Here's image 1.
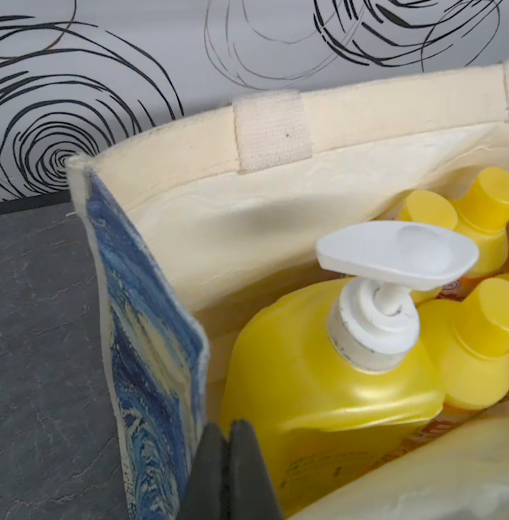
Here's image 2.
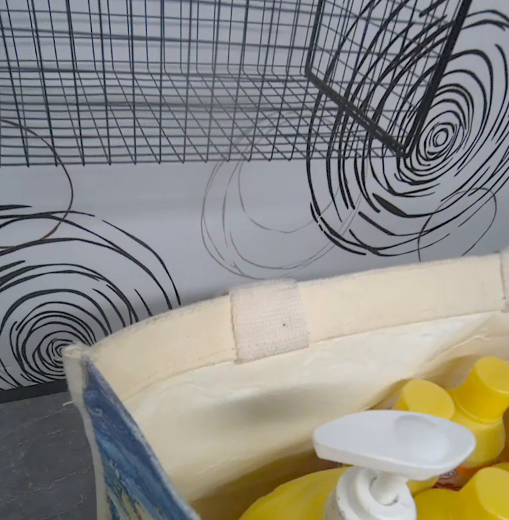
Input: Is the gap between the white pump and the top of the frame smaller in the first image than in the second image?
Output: Yes.
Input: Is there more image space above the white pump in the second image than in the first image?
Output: Yes.
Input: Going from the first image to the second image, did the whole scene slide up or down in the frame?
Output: Down.
